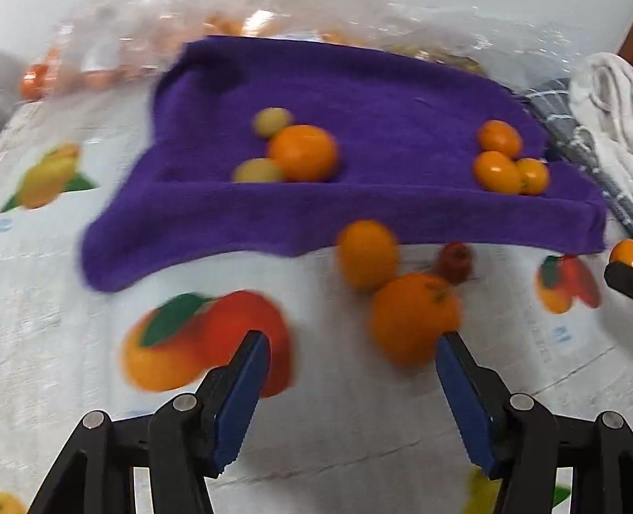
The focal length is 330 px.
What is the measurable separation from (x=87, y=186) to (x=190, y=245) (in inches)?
3.97

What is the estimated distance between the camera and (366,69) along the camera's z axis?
0.961ft

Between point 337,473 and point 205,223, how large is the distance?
128 mm

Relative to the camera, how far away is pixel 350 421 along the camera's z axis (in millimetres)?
132

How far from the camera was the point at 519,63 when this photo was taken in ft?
1.057

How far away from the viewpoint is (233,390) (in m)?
0.084

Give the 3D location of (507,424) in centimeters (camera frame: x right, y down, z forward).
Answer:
(4.5, 4.2, 6.4)

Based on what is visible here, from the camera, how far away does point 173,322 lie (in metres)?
0.145

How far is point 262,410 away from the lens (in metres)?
0.130

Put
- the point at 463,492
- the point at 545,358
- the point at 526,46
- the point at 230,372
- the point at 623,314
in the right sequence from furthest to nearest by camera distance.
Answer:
the point at 526,46 → the point at 623,314 → the point at 545,358 → the point at 463,492 → the point at 230,372

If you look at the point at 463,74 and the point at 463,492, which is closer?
the point at 463,492

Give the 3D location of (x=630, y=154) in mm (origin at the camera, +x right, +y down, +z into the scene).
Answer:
(372, -125, 251)

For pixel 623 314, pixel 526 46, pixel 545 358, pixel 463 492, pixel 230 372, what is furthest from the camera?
pixel 526 46

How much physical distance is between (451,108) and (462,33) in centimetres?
10.0

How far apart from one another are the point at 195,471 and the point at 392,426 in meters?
0.101

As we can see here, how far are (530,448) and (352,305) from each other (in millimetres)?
118

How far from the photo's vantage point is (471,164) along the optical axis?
24.8 centimetres

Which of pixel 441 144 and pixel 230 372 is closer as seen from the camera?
pixel 230 372

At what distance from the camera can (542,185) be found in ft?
0.735

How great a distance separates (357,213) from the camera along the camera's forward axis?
165mm

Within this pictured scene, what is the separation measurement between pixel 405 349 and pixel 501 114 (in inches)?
12.12

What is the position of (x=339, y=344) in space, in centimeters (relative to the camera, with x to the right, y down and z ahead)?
(1.0, 4.1, 15.3)

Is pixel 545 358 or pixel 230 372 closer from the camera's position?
pixel 230 372
